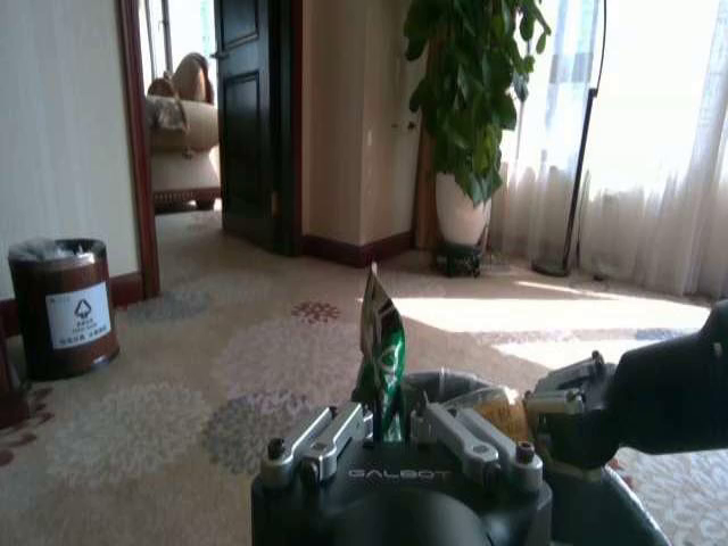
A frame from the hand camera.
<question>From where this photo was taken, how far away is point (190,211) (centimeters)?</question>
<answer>~329.2 centimeters</answer>
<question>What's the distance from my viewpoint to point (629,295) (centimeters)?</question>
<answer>~192.3 centimeters</answer>
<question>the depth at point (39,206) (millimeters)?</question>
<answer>~1251 millimeters</answer>
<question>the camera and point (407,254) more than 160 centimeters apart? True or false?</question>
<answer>true</answer>
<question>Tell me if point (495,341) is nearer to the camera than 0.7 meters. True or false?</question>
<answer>false</answer>
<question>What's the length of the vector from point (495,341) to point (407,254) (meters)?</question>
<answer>~1.076 meters</answer>
